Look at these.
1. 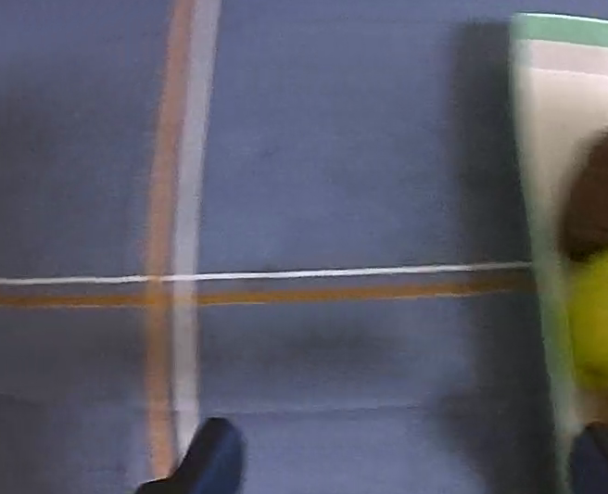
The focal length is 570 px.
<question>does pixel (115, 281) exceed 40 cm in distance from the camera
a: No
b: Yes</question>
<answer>a</answer>
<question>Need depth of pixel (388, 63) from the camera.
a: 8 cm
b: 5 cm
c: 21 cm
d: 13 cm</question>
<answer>c</answer>
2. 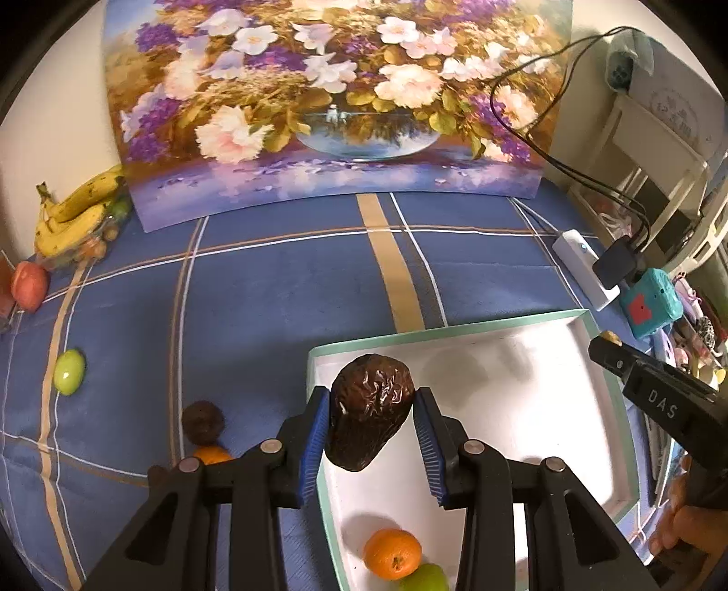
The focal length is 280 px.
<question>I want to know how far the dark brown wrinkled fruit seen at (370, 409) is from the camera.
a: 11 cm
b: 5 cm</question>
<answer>a</answer>
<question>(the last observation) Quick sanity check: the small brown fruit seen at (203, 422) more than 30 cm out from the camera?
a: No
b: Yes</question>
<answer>a</answer>
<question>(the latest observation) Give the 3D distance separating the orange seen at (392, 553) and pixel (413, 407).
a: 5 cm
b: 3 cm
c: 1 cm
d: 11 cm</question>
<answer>d</answer>
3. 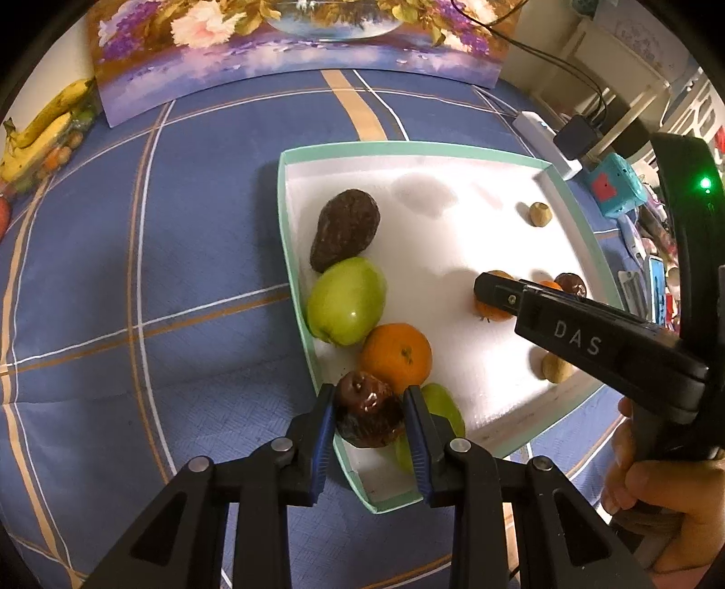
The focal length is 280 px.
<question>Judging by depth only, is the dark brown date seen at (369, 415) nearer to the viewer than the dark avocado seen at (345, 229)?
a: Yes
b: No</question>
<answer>a</answer>
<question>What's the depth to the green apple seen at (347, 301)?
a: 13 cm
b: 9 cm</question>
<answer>a</answer>
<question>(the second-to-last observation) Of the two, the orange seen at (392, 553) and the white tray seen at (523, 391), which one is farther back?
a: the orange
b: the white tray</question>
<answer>b</answer>
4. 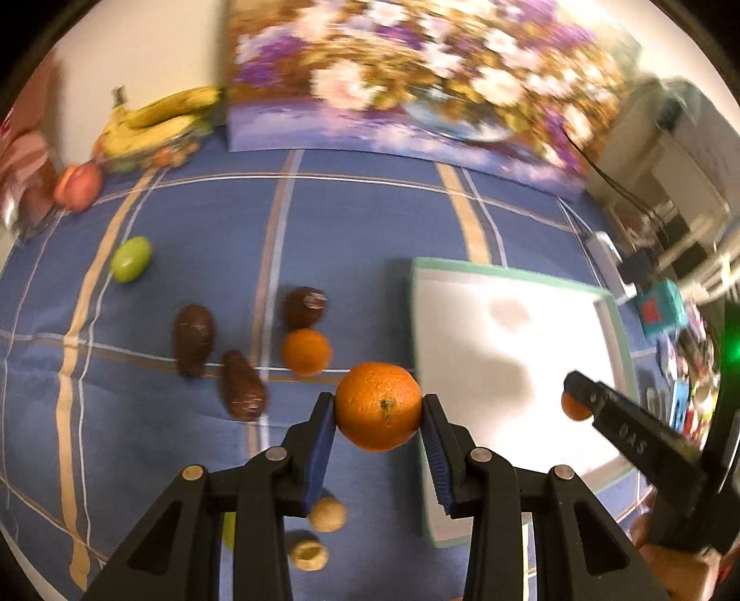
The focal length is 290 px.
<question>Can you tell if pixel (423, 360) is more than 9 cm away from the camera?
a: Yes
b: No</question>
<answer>a</answer>
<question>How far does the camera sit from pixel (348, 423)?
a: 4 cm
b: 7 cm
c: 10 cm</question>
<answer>c</answer>
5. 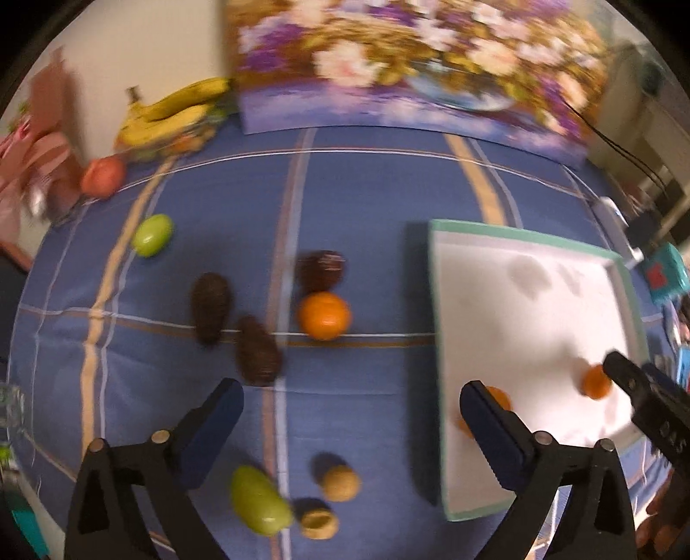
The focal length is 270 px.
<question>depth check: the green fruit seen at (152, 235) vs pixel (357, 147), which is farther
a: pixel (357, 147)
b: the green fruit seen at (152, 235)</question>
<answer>a</answer>
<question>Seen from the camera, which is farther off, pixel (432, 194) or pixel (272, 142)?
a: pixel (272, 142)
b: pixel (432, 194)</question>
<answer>a</answer>
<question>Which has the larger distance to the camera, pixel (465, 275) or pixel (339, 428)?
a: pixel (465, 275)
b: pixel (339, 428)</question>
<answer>a</answer>
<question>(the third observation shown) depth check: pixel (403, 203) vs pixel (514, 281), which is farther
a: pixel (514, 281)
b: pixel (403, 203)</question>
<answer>b</answer>
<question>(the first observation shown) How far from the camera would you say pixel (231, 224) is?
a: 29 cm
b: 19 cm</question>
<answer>b</answer>
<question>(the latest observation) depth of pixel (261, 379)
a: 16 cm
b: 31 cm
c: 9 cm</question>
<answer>a</answer>
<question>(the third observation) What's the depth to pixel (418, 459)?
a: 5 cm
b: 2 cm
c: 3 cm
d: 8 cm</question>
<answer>d</answer>
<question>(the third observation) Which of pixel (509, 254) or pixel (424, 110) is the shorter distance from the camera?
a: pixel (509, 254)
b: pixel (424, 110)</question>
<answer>a</answer>
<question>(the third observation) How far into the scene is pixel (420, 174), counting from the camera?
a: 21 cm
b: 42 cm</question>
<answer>a</answer>
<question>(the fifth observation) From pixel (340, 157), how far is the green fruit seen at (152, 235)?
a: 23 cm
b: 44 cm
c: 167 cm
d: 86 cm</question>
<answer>a</answer>
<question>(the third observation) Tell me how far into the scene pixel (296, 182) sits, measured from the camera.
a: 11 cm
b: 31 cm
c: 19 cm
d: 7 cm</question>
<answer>c</answer>
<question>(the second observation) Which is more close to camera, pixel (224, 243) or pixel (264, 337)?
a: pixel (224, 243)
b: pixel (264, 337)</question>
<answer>b</answer>
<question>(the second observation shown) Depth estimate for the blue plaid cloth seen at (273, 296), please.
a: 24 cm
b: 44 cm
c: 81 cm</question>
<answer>a</answer>
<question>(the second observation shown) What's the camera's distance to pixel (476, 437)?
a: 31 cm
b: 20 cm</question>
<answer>b</answer>
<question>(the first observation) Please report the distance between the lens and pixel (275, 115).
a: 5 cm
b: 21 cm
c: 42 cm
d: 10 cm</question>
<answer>b</answer>
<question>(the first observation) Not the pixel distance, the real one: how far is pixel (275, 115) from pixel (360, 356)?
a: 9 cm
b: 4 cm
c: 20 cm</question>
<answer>a</answer>
